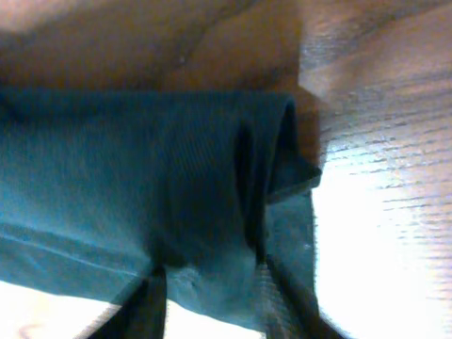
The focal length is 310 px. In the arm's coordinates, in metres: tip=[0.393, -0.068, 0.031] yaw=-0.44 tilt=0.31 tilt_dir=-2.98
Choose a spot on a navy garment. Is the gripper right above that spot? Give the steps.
Navy garment: at (86, 187)
Where the gripper would land: (217, 261)
Gap right in the image ≈ -0.045 m
Gap up in the image ≈ 0.021 m
Image right, in the arm's axes = (cos(yaw), sin(yaw)) = (cos(-0.44), sin(-0.44)) = (0.905, -0.426)
Image up, in the arm's axes = (-sin(yaw), cos(yaw)) = (0.426, 0.905)
Move = gap right · image right + gap up · image up = -0.045 · (0.905, -0.426) + 0.021 · (0.426, 0.905) = (-0.032, 0.038) m
Goal = tip + move = (0.393, -0.068) + (-0.032, 0.038) = (0.361, -0.030) m
Distance to move = √((-0.032)² + 0.038²) = 0.050 m
Lined up (within 0.02 m)? 0.050 ≥ 0.02, so no
